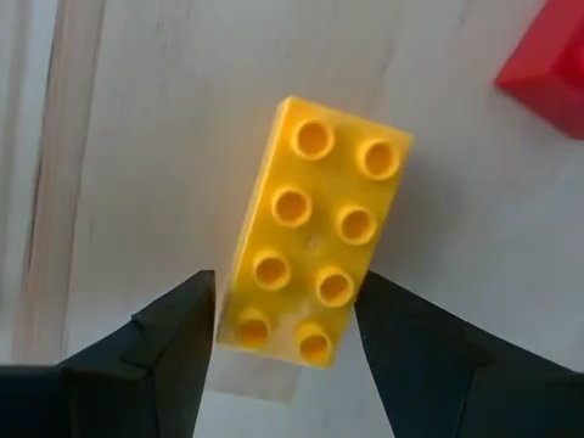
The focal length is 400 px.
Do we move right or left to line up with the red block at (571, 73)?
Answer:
Right.
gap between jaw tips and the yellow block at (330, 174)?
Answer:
~3.7 centimeters.
